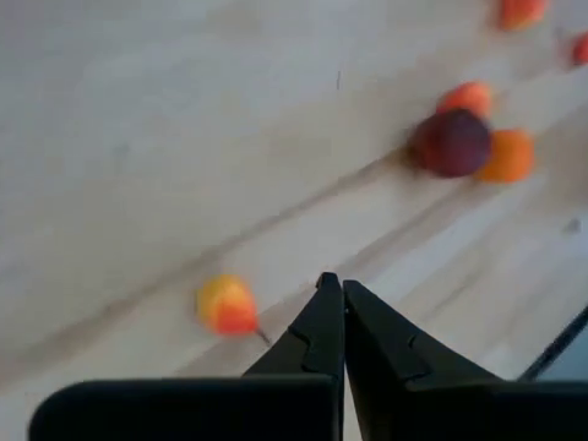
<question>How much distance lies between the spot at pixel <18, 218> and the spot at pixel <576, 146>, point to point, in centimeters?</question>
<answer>About 46.1 centimeters.</answer>
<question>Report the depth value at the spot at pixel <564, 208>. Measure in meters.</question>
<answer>About 0.382 meters.</answer>
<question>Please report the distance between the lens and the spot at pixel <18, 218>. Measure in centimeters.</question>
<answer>About 17.0 centimeters from the camera.</answer>
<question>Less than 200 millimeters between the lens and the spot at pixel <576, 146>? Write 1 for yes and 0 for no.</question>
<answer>0</answer>
